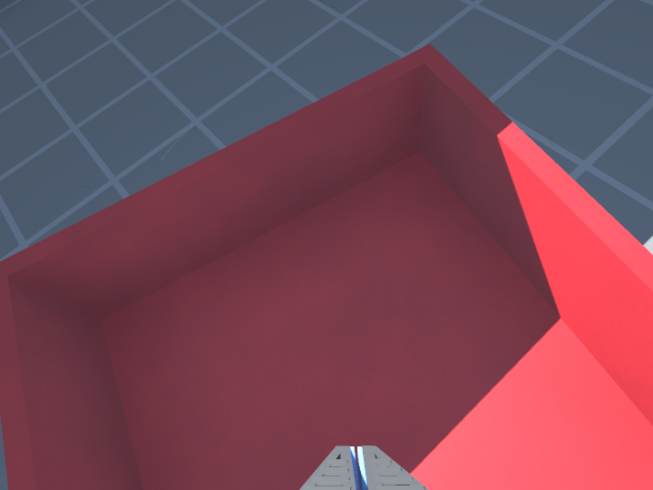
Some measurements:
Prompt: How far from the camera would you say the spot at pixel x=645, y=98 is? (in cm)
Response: 19.9 centimetres

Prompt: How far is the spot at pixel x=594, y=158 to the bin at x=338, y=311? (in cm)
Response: 13.1 centimetres

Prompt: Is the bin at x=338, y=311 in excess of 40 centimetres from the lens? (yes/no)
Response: no

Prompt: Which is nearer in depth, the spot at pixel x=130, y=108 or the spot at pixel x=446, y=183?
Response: the spot at pixel x=446, y=183

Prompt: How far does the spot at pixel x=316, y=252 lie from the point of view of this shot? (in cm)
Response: 18.7 centimetres

